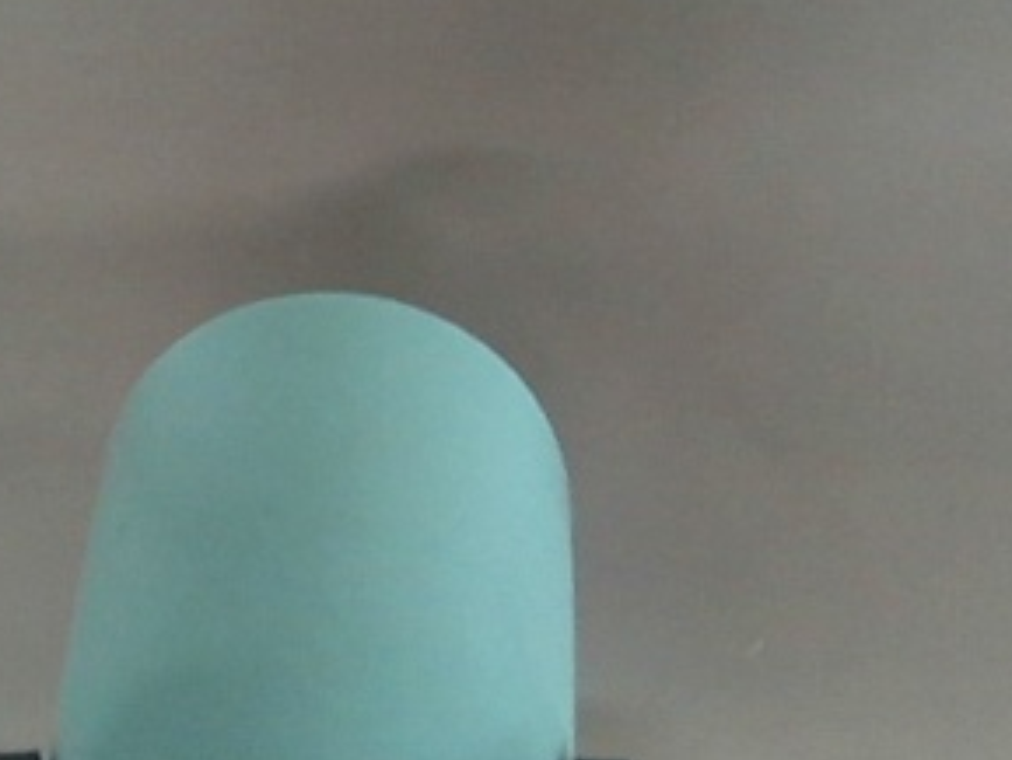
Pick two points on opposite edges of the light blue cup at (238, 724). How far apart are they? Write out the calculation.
Actual size ≈ 5.5 cm
Opposite edges: (60, 720), (571, 734)
Apparent size = √((571 - 60)² + (734 - 720)²) = 511 px
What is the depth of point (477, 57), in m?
0.26
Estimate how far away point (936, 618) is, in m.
0.33
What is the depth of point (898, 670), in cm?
33.7
